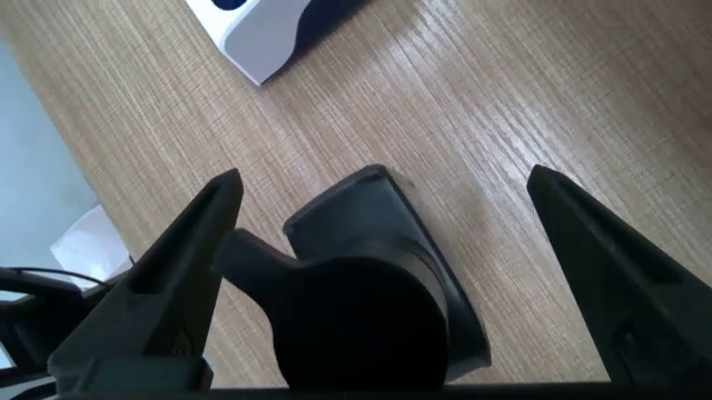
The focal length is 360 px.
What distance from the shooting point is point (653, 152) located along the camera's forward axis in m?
0.17

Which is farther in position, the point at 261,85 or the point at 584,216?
the point at 261,85

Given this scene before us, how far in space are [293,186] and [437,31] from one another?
112 millimetres

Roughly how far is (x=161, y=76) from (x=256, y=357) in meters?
0.18

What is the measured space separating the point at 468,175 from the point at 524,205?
0.102 ft

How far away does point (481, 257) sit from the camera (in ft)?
0.61

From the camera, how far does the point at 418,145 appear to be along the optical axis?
19.0 cm

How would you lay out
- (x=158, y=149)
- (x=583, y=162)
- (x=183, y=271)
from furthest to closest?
(x=158, y=149) > (x=583, y=162) > (x=183, y=271)

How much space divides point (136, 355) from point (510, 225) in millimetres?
169

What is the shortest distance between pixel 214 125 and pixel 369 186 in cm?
14.4

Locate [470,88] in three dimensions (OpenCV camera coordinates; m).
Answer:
(0.059, -0.057, 0.185)

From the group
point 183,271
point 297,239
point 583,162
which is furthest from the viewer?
point 583,162

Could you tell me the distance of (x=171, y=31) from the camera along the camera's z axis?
0.21m

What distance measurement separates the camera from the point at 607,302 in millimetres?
81

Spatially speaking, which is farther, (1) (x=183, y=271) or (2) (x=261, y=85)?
(2) (x=261, y=85)

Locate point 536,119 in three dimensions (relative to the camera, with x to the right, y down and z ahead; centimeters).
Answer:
(9.1, -4.0, 17.9)

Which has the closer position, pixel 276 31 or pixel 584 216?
pixel 584 216

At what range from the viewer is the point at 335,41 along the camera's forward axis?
0.647ft

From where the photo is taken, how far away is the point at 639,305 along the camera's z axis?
0.232ft

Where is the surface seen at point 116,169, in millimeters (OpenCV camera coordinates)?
(-148, -19, 224)

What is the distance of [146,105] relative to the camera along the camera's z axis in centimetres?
21.9

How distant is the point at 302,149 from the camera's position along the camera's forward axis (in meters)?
0.20

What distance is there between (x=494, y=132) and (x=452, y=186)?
34 mm
